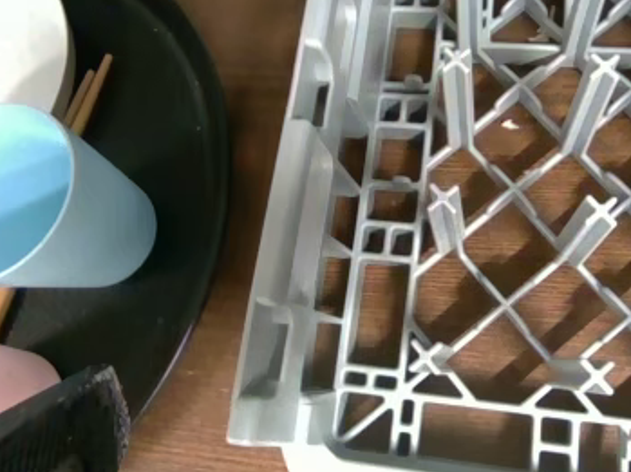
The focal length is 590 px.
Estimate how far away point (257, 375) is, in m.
0.194
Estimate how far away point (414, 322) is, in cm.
28.1
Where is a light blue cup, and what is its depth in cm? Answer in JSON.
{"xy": [28, 214], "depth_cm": 28.4}
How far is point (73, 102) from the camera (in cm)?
33.5
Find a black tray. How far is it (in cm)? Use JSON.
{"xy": [120, 324], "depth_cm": 29.9}
